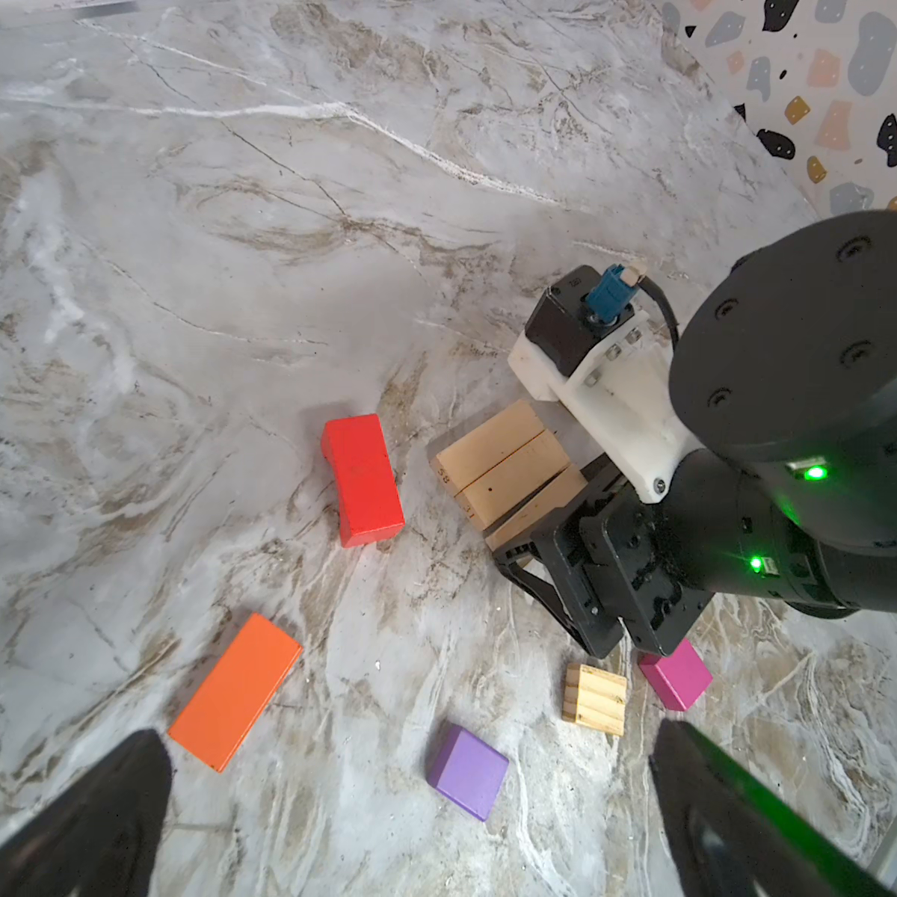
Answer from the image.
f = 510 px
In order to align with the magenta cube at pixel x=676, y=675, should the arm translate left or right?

right

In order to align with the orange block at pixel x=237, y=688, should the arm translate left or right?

left

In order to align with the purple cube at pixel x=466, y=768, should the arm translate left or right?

right

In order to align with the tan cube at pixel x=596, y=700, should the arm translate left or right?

right

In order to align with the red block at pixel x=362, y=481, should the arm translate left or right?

left

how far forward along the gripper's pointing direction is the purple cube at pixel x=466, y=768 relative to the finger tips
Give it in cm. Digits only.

10.1

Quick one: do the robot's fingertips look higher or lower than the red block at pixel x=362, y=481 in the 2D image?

lower

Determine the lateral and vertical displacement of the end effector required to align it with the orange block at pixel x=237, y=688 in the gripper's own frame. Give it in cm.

left: 8.1, then down: 10.2

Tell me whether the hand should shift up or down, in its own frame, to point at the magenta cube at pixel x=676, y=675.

down

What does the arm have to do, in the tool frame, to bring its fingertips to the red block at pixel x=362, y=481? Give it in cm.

left: 2.5, then down: 3.6, then forward: 17.3

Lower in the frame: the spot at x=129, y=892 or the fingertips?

the spot at x=129, y=892

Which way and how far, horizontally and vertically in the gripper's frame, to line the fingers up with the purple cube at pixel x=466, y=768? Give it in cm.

right: 2.7, then down: 14.8

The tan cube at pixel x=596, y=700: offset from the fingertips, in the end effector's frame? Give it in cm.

right: 10.2, then down: 14.3, then forward: 13.5

